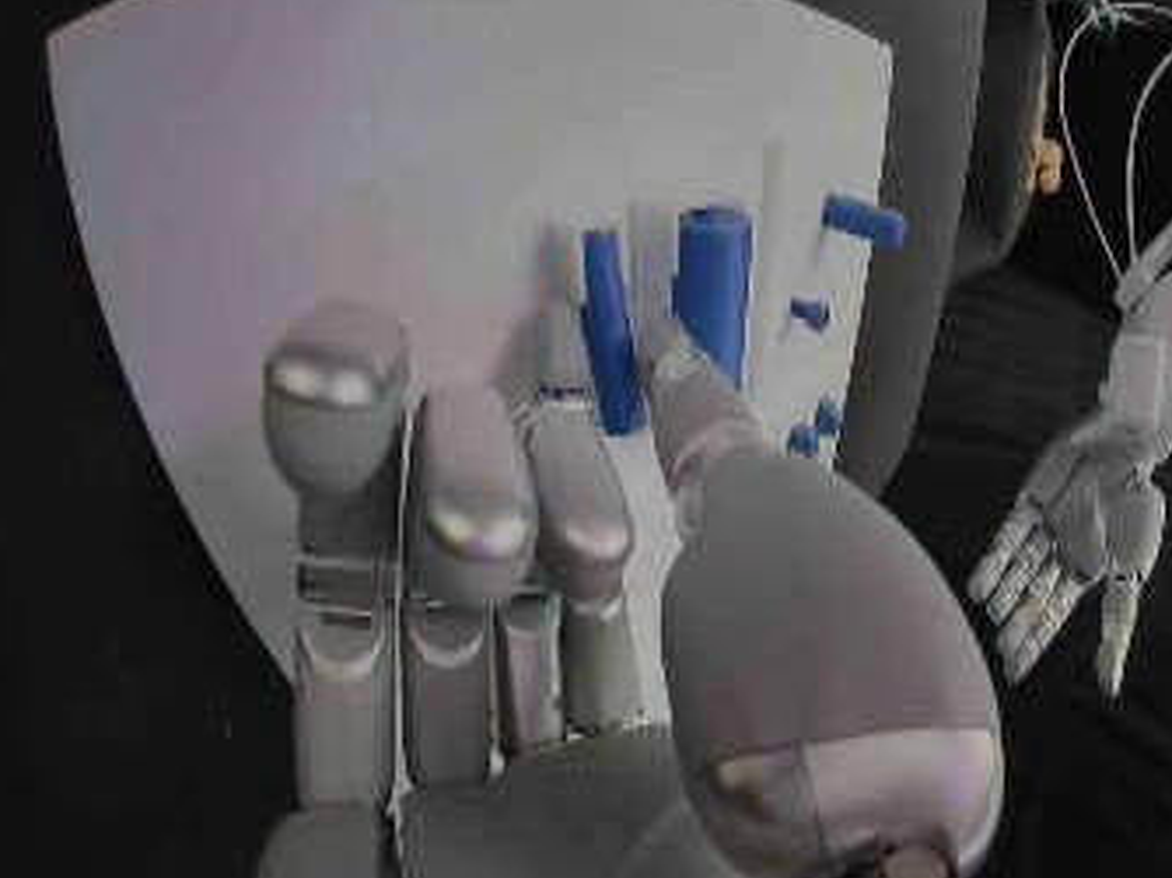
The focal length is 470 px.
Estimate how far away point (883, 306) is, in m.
0.388
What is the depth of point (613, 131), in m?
0.137
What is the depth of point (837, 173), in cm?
23.7
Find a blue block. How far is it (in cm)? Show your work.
Position in the image: (718, 281)
Edges: (673, 295), (746, 295)
Span in the image = 746 - 673 = 73 px
Actual span: about 2.5 cm
Distance = focal length * actual span / span in the image = 470 * 2.5 / 73 = 16.1 cm
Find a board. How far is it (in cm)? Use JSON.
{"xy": [267, 141], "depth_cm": 7.6}
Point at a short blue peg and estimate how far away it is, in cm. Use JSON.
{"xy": [606, 316], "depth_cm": 14.1}
